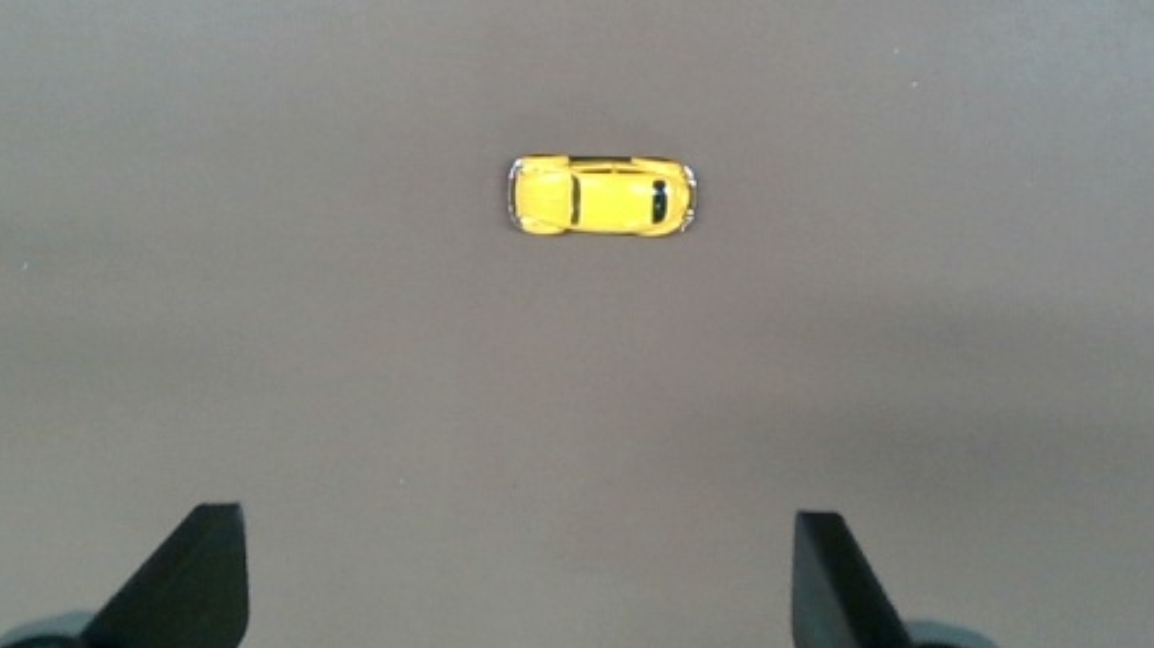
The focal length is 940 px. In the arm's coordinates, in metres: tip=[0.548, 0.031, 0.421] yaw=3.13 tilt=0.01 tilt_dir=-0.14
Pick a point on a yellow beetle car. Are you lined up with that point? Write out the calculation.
Yellow beetle car: at (560, 193)
Spot straight below the gripper: (571, 217)
Error right in the picture ≈ -0.007 m
Error up in the picture ≈ 0.014 m
Picture right, in the arm's axes = (cos(yaw), sin(yaw)) = (cos(3.13), sin(3.13)) = (-1.000, 0.012)
Picture up, in the arm's axes = (-sin(yaw), cos(yaw)) = (-0.012, -1.000)
Move = error right × picture right + error up × picture up = -0.007 × (-1.000, 0.012) + 0.014 × (-0.012, -1.000) = (0.007, -0.014) m
Target = tip + move = (0.548, 0.031) + (0.007, -0.014) = (0.555, 0.017) m
Distance to move = √(0.007² + (-0.014)²) = 0.016 m
Lined up (within 0.02 m)? 0.016 < 0.02, so yes
